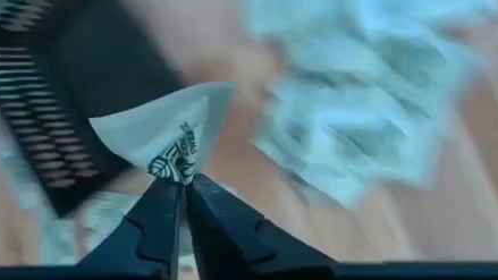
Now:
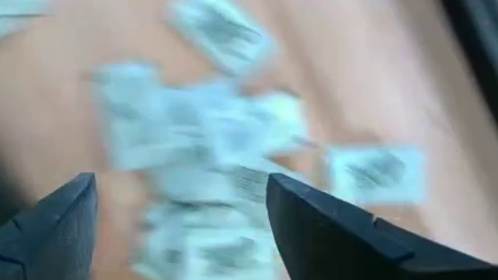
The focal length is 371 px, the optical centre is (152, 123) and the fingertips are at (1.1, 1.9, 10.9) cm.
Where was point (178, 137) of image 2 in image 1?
[319, 4]
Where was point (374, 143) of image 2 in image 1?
out of view
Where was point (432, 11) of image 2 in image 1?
out of view
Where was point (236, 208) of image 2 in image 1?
[382, 85]
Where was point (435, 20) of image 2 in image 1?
out of view
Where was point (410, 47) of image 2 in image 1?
out of view
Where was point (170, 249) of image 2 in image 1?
[296, 125]
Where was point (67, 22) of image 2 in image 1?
out of view
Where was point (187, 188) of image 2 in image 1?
[323, 58]
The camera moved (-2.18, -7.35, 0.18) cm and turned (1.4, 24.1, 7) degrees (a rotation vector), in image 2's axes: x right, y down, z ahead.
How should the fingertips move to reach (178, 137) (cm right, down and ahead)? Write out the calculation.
In image 1: (319, 4)
Lens distortion: small
Corrected for the turn = (319, 4) rotated by (-1.4, -24.1, -7) degrees = (139, 15)
Shift in y = 15 - 137 = -122 px
Pixels from centre = 15 - 123 = -108 px
Depth = (focal length · move down - pixels from centre · move ahead) / shift = (371 · (-7.35) - (-108) · 0.18) / (-122) = (-2726.85 - (-19.44)) / (-122) = -2707.41 / (-122) = 22.2 cm
Right of the camera = (x - centre x) · depth / focal length = (178 - 152) · 22.2 / 371 = 1.6 cm
Down from the camera = (y - centre y) · depth / focal length = (137 - 123) · 22.2 / 371 = 0.8 cm
From the fingertips = (right, down, depth) - fingertips = (1.6, 0.8, 22.2) - (1.1, 1.9, 10.9) = (0.5, -1.1, 11.3) cm
Would the fingertips close on that exact spot? no
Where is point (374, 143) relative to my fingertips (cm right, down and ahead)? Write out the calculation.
In image 1: out of view, so can't triangulate
Depth by eye ≈ 22.8 cm
Right of the camera ≈ 13.8 cm
Down from the camera ≈ 1.2 cm
From the fingertips = (right, down, depth) - fingertips = (13.8, 1.2, 22.8) - (1.1, 1.9, 10.9) = (12.7, -0.7, 11.9) cm
Would the fingertips close on that exact spot? no
